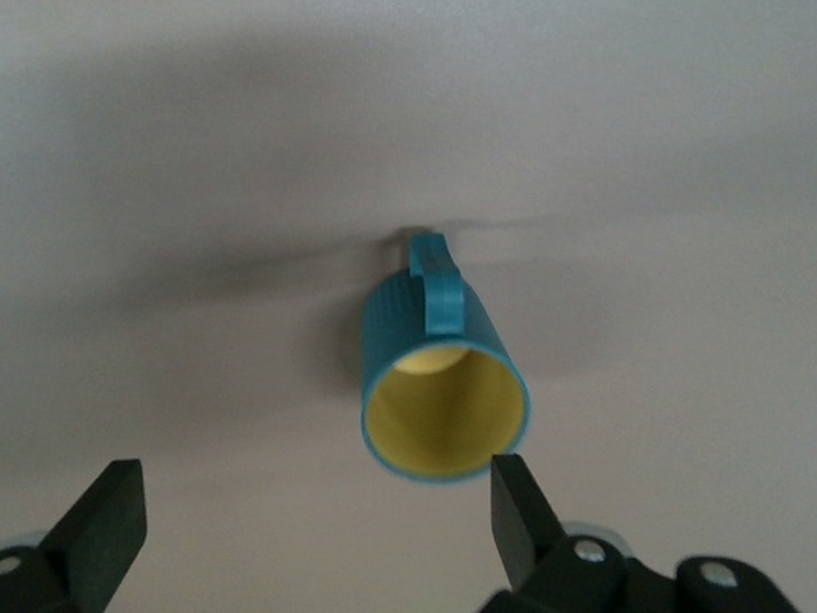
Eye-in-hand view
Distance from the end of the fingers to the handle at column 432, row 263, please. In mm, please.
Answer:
145 mm
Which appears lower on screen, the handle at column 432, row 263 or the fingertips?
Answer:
the fingertips
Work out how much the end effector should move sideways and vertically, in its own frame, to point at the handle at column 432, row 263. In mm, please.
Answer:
right 48 mm, then up 38 mm
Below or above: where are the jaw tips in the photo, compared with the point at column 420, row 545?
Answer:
above
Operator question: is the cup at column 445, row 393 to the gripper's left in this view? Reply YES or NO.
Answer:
NO
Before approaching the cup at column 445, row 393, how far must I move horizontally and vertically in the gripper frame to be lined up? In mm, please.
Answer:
right 63 mm, then down 47 mm
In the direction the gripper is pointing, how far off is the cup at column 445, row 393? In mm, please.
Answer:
182 mm
